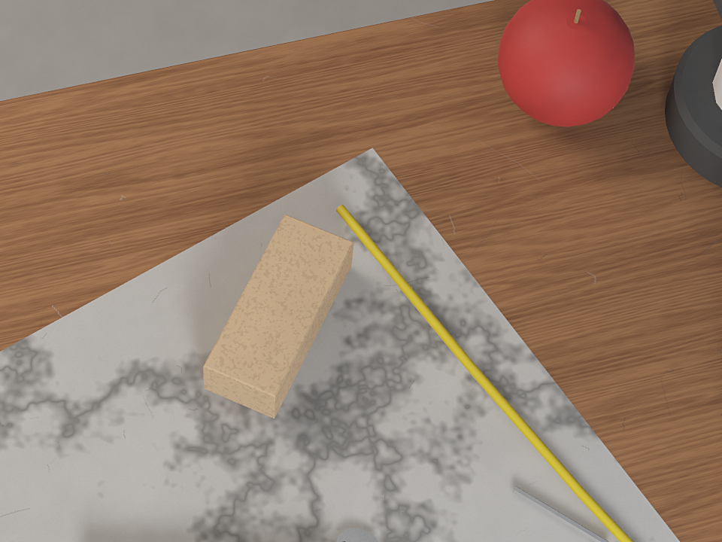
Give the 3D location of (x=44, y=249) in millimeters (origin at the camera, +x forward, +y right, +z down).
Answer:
(1090, -181, -12)

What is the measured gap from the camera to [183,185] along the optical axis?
1.115 meters

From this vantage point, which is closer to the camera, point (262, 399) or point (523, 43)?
point (262, 399)

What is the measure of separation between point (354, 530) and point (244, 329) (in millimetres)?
125

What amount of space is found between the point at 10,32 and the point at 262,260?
41.84 inches

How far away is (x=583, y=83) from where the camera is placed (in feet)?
3.586

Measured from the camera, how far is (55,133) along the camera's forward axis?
1.127 m

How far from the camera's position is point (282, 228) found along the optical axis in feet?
3.512

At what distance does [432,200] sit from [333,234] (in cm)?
7.8

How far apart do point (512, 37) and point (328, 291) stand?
190mm

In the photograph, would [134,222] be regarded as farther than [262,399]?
Yes

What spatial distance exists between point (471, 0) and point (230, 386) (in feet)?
3.736

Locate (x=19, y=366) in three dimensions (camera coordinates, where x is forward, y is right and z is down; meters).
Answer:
(1.053, -0.189, 0.053)

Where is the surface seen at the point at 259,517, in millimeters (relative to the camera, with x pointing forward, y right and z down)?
(1019, -54, 132)

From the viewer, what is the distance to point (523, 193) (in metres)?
1.126

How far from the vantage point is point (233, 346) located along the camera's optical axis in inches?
40.69

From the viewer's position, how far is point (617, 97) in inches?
43.87

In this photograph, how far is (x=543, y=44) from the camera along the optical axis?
1093mm

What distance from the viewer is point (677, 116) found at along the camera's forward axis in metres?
1.127
